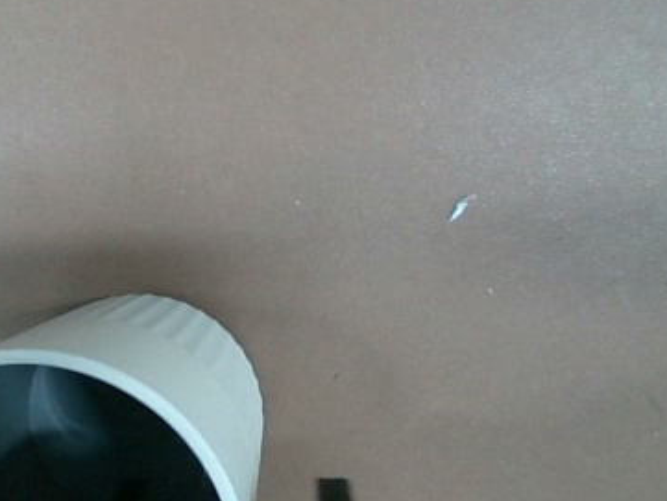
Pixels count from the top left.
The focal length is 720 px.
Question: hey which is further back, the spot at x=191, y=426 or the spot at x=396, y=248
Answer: the spot at x=396, y=248

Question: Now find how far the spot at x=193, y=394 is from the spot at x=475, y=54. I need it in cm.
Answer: 12.8 cm

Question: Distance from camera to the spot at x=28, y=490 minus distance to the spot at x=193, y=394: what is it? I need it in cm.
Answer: 4.6 cm

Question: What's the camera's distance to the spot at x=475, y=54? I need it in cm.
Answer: 21.1 cm

